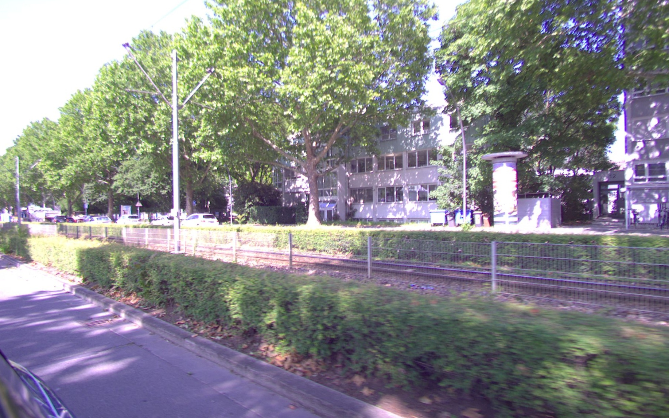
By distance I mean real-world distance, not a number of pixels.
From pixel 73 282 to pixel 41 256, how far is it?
3.52 m

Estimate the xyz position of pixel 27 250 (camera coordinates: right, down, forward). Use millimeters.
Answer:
(-9793, 1295, 11588)

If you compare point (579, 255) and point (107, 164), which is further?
point (107, 164)

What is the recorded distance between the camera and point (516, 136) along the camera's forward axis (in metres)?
21.6

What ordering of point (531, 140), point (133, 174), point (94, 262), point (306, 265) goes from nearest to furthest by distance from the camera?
point (94, 262) → point (306, 265) → point (531, 140) → point (133, 174)

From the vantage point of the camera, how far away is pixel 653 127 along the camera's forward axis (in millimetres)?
24507

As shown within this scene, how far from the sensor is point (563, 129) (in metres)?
23.8

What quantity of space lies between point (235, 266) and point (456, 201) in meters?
19.1

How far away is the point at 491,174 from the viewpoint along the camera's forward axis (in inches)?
863

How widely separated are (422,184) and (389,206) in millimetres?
4297

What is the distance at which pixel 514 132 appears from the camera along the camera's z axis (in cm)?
2219

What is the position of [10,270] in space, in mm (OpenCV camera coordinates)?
(-9441, 1741, 10568)

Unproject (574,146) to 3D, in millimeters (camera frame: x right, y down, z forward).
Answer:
(14248, -3620, 21683)

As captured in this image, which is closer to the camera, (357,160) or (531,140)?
(531,140)

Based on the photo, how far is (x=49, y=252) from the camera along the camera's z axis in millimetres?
9640

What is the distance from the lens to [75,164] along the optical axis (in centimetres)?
5417

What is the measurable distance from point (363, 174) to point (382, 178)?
2627 millimetres

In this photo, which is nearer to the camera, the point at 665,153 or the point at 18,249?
the point at 18,249

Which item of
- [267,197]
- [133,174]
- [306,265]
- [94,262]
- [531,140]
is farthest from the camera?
[133,174]

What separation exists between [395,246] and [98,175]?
6423 cm

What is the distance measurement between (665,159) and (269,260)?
27716 mm

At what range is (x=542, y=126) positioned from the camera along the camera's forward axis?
20.9 meters

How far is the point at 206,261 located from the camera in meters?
11.0
